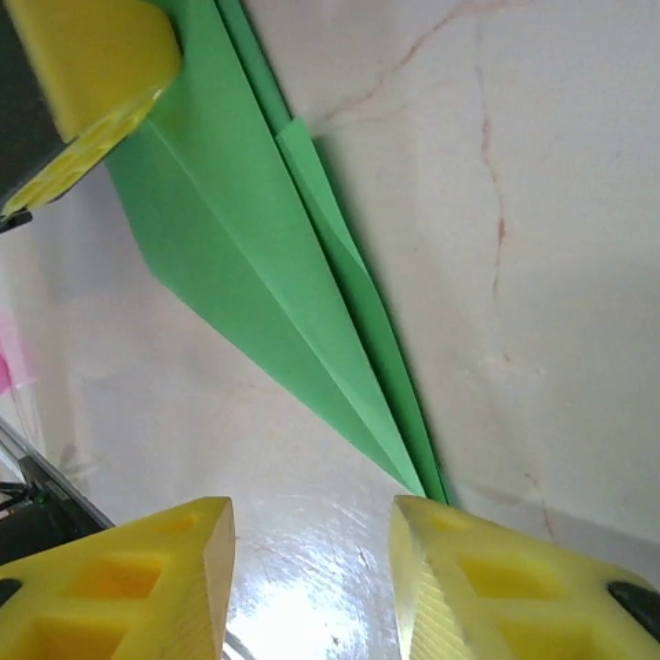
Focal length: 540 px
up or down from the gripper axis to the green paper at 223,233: up
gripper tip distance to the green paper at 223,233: 87mm
